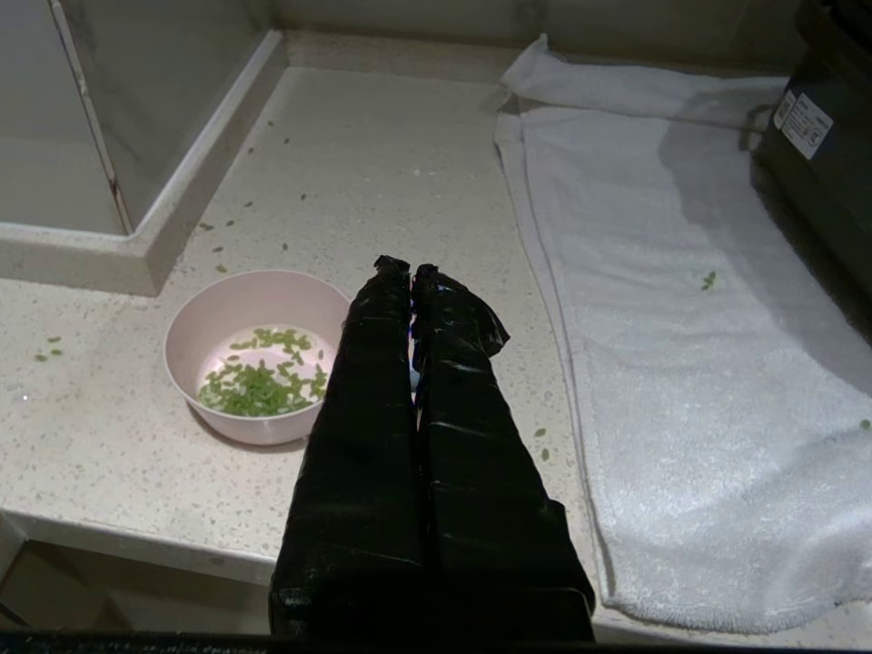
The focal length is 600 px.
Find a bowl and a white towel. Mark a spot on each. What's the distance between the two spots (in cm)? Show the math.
Bowl: at (264, 298), depth ≈ 40.5 cm
White towel: at (761, 491), depth ≈ 33.3 cm
Gap in the image plane ≈ 31.1 cm
Depth gap = 40.5 - 33.3 = 7.2 cm
Straight-line distance = √(gap in the image plane² + depth gap²) = √(31.1² + 7.2²) = 31.9 cm
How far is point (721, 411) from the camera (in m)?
0.373
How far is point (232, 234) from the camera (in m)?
0.493
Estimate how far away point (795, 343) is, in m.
0.409
